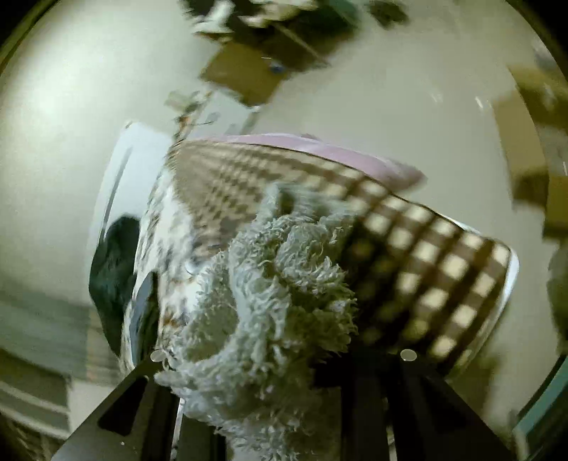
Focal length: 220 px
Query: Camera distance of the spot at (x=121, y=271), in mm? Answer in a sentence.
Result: Measured from the camera, the spot at (x=121, y=271) is 1327 mm away.
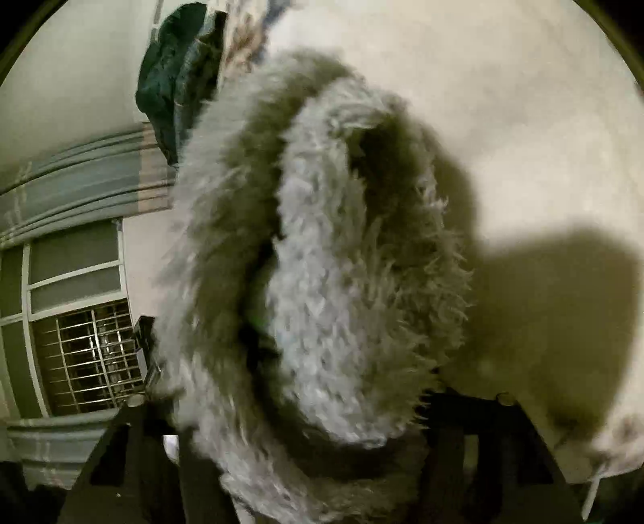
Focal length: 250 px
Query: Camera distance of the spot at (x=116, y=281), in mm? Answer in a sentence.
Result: Measured from the camera, the spot at (x=116, y=281) is 1610 mm away.
